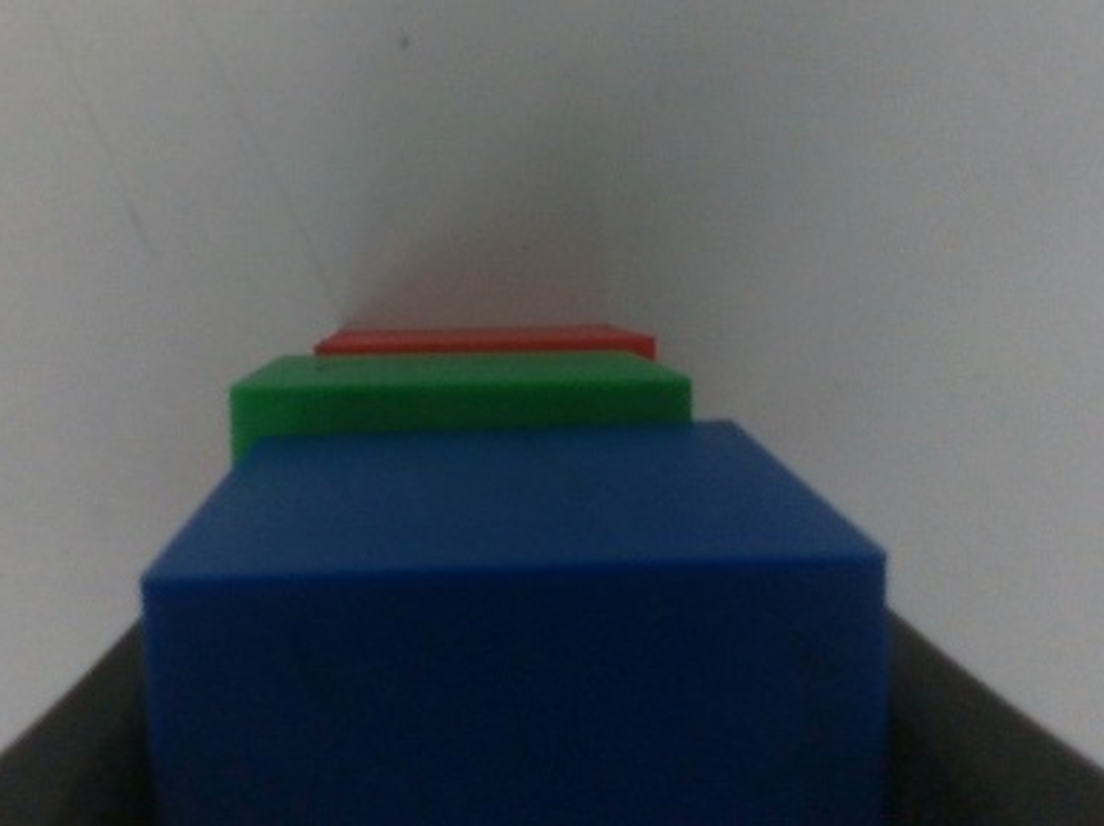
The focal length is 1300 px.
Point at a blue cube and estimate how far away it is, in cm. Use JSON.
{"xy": [514, 643], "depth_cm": 9.1}
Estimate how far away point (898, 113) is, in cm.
23.5
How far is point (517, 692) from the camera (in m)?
0.09
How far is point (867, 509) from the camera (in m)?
0.24
